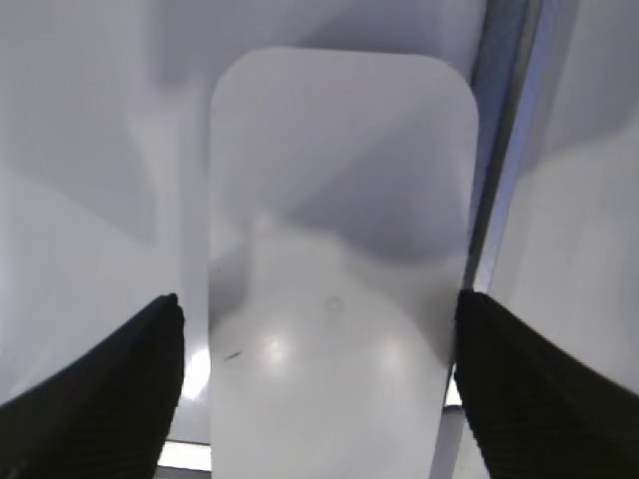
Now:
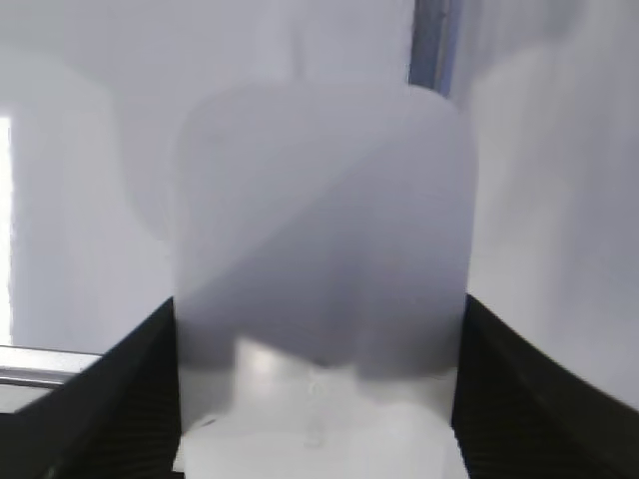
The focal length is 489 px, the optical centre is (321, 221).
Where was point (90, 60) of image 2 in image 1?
out of view
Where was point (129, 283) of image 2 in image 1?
[57, 326]
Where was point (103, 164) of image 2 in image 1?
[11, 160]
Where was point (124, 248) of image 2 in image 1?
[48, 280]
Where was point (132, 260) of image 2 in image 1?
[60, 296]
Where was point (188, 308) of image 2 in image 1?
moved
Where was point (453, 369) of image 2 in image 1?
moved
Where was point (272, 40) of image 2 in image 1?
out of view
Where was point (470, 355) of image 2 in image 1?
on the gripper
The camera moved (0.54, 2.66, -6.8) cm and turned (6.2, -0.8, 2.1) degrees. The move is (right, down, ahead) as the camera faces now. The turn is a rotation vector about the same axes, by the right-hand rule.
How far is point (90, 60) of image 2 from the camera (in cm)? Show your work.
Same point in image 1: out of view, so can't triangulate
Depth by eye ≈ 21.0 cm
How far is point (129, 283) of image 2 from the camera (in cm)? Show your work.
Same point in image 1: (57, 326)
Lens distortion: small
With the camera's turn undone = (57, 326) rotated by (-6.2, 0.8, -2.1) degrees = (63, 392)
Shift in y = 392 - 283 = 109 px
Pixels from centre = 392 - 221 = 171 px
Depth = (focal length · move down - pixels from centre · move ahead) / shift = (489 · 2.66 - 171 · (-6.8)) / 109 = (1300.74 - (-1162.8)) / 109 = 2463.54 / 109 = 22.6 cm
